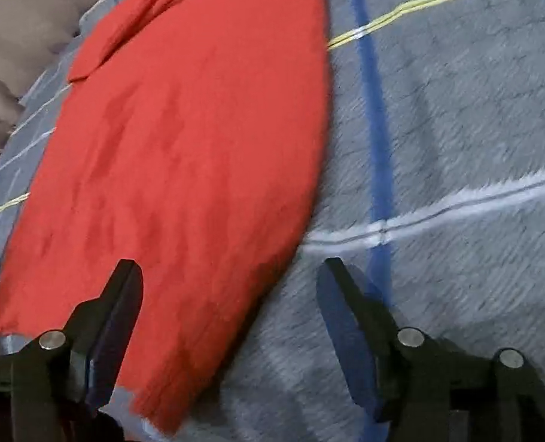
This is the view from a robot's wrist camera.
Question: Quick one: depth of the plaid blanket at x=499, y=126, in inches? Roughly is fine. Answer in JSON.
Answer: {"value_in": 4}

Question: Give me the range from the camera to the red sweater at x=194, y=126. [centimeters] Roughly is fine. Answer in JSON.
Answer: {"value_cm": 21}

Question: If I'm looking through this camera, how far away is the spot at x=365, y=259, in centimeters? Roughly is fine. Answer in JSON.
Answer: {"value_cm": 13}

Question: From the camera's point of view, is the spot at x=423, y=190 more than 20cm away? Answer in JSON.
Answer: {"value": false}

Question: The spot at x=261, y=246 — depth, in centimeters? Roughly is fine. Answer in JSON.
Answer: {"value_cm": 14}

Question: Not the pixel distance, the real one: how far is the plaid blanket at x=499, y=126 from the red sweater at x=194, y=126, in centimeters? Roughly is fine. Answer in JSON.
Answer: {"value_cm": 16}

